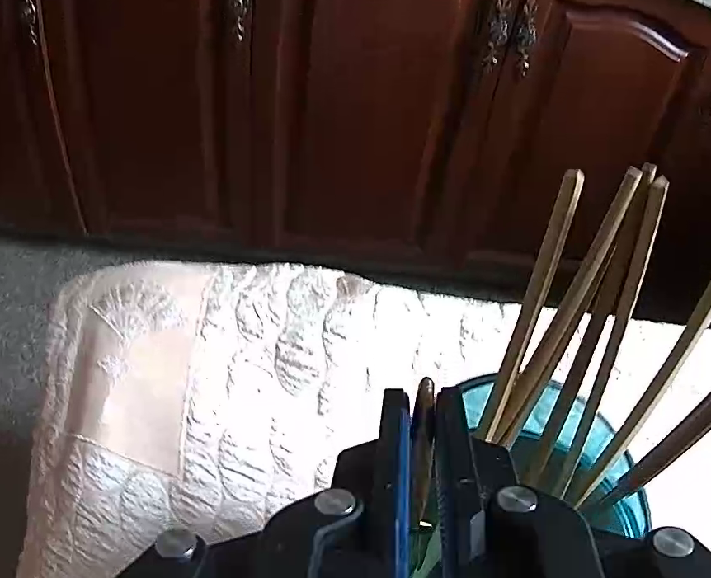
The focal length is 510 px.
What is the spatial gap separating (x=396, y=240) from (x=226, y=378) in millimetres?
750

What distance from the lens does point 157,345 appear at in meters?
0.293

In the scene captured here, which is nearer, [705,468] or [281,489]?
[281,489]

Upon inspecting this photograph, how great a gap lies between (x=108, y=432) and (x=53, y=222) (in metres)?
0.953

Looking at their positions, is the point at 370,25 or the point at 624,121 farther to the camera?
the point at 624,121

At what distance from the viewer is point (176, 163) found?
2.935ft

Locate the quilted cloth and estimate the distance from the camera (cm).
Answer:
(151, 409), 27.5 cm

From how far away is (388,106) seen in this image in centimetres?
79.2

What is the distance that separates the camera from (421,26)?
686 mm

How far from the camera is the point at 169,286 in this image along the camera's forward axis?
1.028 ft

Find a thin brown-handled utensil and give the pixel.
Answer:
[423, 434]

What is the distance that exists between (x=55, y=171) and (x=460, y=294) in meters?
0.920

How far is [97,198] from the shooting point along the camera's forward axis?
0.959 meters

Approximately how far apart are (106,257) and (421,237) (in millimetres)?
720

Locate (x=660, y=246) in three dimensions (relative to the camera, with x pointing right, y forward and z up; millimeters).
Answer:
(658, 955, 89)

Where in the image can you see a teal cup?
[613,520]

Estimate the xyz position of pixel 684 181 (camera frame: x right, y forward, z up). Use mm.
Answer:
(641, 828, 210)

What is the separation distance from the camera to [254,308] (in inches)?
12.17

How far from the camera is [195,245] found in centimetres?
104.8

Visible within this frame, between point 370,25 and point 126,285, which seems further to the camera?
point 370,25
